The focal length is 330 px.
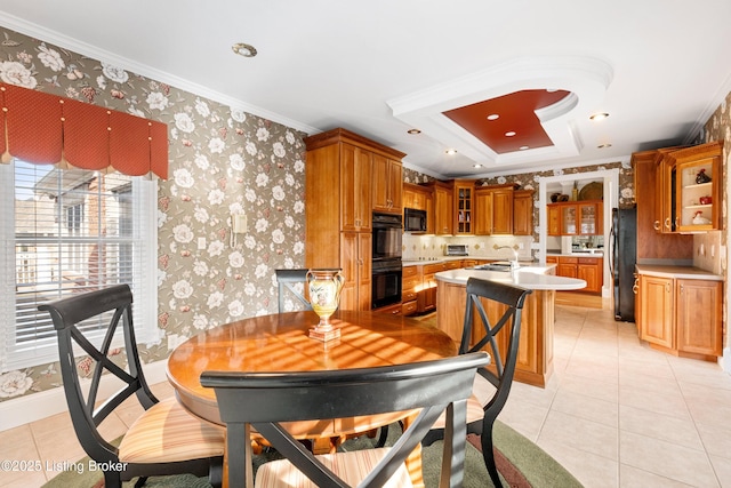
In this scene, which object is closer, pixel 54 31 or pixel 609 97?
pixel 54 31

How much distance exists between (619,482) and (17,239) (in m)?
3.80

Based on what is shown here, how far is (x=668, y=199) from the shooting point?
3.87 metres

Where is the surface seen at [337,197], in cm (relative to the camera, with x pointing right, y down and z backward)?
(-31, -52, -369)

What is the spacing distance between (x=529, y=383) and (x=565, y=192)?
23.9ft

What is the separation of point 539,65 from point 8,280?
3.94 metres

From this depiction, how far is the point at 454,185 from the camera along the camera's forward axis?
6465 mm

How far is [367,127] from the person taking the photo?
3.93 m

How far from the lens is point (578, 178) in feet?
19.0

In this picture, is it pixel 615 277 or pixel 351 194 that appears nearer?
pixel 351 194

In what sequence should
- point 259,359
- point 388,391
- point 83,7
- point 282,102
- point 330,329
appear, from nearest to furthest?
point 388,391 → point 259,359 → point 330,329 → point 83,7 → point 282,102

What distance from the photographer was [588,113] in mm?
3281

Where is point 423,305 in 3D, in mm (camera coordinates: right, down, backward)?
(920, 983, -5270)

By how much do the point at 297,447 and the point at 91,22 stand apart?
9.39ft

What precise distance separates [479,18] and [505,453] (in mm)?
2594

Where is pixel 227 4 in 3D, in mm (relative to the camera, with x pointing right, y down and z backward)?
(-812, -1416, -1951)

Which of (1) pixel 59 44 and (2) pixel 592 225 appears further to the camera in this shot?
(2) pixel 592 225

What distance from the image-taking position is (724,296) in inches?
123

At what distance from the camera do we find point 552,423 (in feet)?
7.22

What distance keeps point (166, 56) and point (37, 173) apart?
3.97 feet

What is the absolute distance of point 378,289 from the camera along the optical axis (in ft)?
13.9

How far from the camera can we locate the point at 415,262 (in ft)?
17.2

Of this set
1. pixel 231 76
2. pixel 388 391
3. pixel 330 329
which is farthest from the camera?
pixel 231 76
